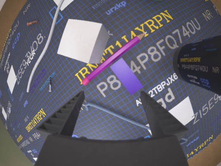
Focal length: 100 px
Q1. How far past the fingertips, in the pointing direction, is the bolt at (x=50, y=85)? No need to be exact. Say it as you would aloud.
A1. one inch

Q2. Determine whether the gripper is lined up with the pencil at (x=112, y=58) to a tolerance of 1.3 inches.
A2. no

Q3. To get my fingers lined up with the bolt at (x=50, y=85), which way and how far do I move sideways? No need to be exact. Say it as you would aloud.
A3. left: five inches

